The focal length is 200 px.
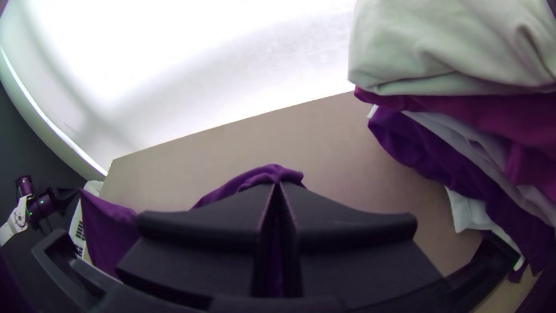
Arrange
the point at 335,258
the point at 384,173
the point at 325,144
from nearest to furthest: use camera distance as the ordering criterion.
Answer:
the point at 335,258 < the point at 384,173 < the point at 325,144

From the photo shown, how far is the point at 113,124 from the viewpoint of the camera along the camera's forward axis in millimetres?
514

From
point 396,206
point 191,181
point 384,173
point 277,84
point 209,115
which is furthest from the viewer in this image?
point 209,115

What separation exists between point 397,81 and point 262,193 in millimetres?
99

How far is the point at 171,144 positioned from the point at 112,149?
49.6 centimetres

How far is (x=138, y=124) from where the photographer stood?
512 millimetres

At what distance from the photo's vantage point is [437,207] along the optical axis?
154 mm

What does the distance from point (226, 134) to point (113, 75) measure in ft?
1.209

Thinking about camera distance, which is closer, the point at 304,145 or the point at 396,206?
the point at 396,206

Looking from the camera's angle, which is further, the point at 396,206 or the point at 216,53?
the point at 216,53

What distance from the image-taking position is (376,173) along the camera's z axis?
8.43 inches

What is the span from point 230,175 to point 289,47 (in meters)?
0.245

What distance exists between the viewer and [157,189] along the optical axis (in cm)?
36.0

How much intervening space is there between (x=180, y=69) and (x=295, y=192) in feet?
1.322

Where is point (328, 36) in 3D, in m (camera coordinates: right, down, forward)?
(0.089, -0.171, 0.316)

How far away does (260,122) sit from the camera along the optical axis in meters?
0.354

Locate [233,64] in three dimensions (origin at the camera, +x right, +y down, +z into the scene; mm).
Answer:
(-88, -134, 370)

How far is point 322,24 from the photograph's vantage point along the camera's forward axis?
11.96 inches

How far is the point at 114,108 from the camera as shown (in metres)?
0.458

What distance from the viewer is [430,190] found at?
6.66 inches

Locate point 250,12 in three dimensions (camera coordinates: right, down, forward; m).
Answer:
(-0.048, -0.206, 0.294)

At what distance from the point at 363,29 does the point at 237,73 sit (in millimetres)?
318

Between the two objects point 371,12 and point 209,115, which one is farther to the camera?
point 209,115
